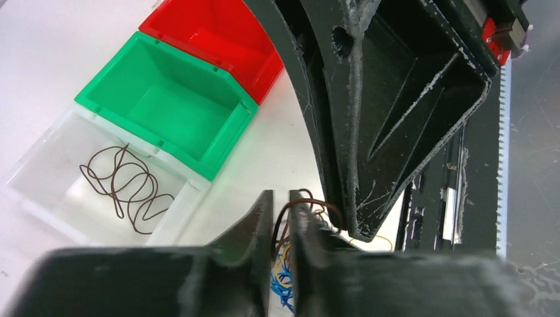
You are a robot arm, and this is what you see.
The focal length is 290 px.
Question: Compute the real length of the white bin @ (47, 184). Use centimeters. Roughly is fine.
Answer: 19 cm

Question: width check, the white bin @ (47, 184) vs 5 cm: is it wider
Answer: yes

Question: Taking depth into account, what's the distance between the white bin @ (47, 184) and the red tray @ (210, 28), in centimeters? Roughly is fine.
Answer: 32 cm

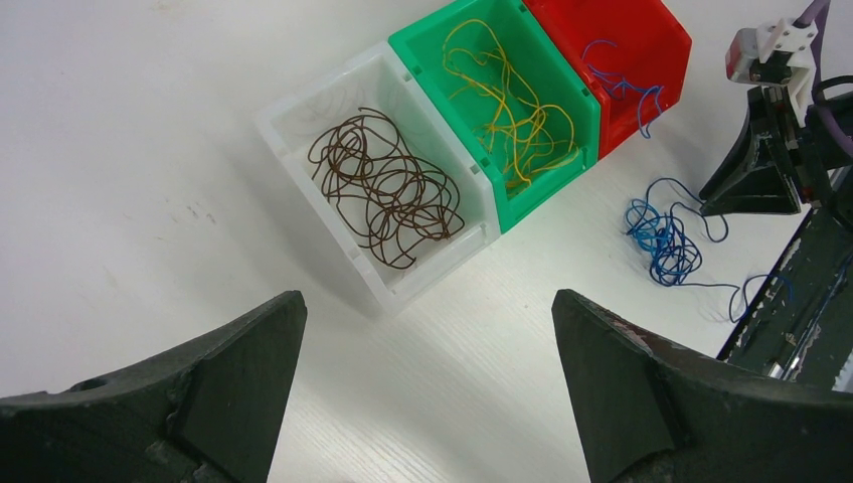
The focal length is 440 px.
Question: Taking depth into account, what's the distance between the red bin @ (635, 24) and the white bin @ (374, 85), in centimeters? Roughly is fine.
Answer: 26 cm

